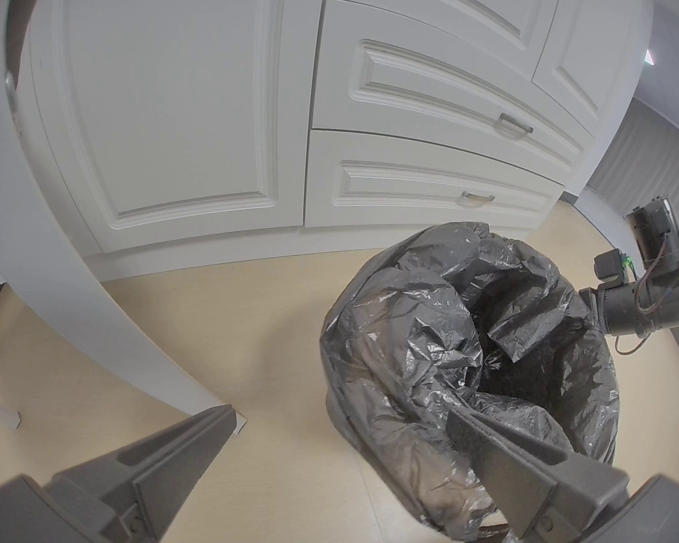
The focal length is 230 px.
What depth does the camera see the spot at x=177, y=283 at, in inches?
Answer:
Approximately 16.1 in.
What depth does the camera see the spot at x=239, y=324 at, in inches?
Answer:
Approximately 14.7 in.
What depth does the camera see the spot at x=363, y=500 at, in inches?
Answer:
Approximately 8.4 in.
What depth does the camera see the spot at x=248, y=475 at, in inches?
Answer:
Approximately 8.6 in.
